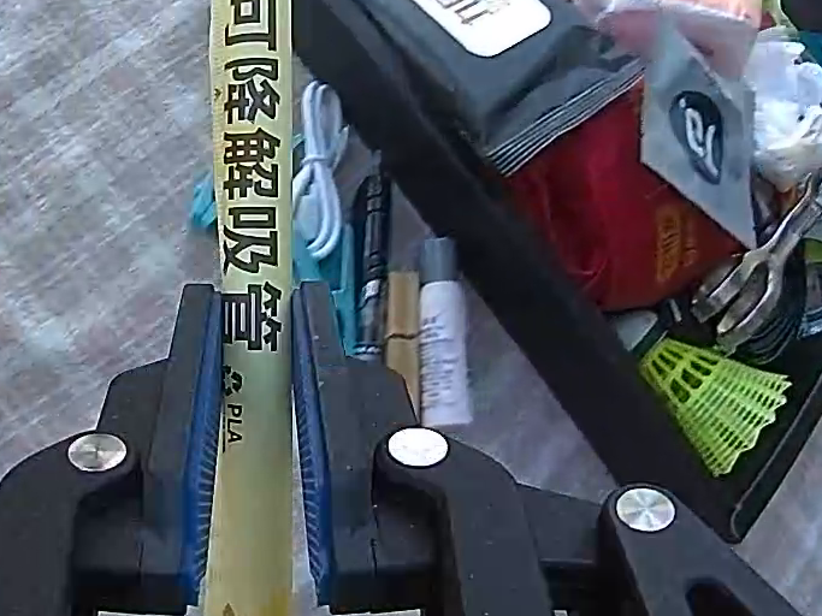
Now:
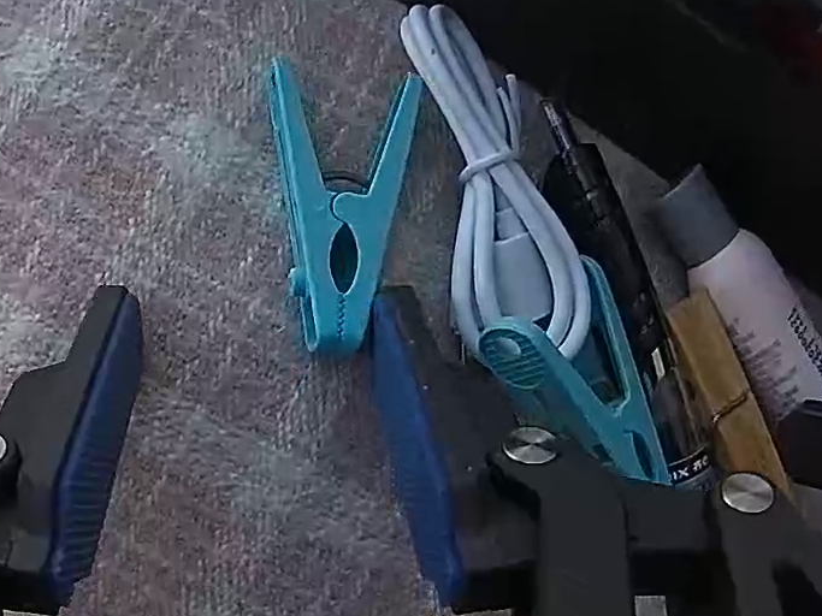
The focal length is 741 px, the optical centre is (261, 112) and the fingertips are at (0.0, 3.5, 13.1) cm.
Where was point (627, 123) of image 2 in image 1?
[413, 191]
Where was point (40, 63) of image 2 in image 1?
[134, 45]
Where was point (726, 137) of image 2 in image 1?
[459, 219]
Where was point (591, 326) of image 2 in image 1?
[335, 250]
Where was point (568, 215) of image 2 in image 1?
[356, 204]
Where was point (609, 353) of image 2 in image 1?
[340, 267]
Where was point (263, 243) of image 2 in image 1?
[200, 159]
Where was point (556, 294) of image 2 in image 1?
[322, 228]
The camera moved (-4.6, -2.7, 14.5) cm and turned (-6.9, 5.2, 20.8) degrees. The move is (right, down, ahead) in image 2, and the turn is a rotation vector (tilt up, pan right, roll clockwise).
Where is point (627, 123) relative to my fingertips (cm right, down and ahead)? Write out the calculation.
In image 1: (413, 191)
Lens distortion: too large to triangulate
Depth by eye ≈ 14.0 cm
Right of the camera ≈ 7.6 cm
Down from the camera ≈ 0.2 cm
From the fingertips = (right, down, depth) - fingertips = (7.6, 0.2, 14.0) - (0.0, 3.5, 13.1) = (7.6, -3.3, 0.9) cm
Is that point where the fingertips would close? no
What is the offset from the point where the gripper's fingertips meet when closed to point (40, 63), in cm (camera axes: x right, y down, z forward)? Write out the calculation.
In image 1: (134, 45)
Lens distortion: small
With the camera's turn undone = (134, 45) rotated by (6.9, -5.2, -20.8) degrees = (30, 17)
Shift in y = 17 - 63 = -46 px
Pixels from centre = 17 - 112 = -95 px
Depth = (focal length * move down - pixels from centre * move ahead) / shift = (741 * (-2.7) - (-95) * 14.5) / (-46) = (-2000.7 - (-1377.5)) / (-46) = -623.2 / (-46) = 13.5 cm
Right of the camera ≈ -4.2 cm
Down from the camera ≈ -0.9 cm
From the fingertips = (right, down, depth) - fingertips = (-4.2, -0.9, 13.5) - (0.0, 3.5, 13.1) = (-4.2, -4.4, 0.4) cm
Is that point where the fingertips would close? no
